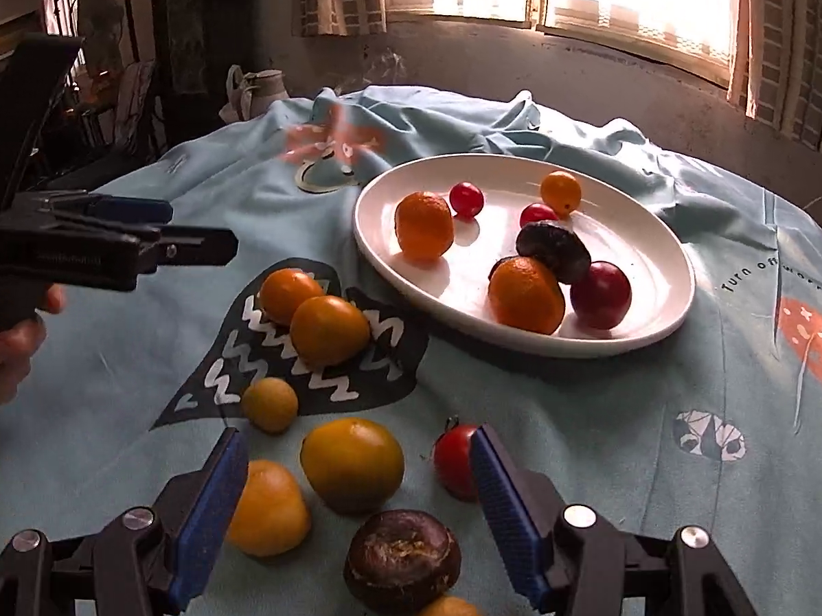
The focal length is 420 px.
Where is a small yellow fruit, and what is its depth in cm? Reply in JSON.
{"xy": [270, 405], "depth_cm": 19.2}
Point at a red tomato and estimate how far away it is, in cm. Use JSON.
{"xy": [455, 461], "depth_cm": 16.1}
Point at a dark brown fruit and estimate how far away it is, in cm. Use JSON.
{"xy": [402, 558], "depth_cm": 12.8}
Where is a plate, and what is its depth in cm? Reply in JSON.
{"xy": [642, 264], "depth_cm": 27.5}
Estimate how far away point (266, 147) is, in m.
0.444
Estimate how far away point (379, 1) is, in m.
0.964
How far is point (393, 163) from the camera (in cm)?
41.7
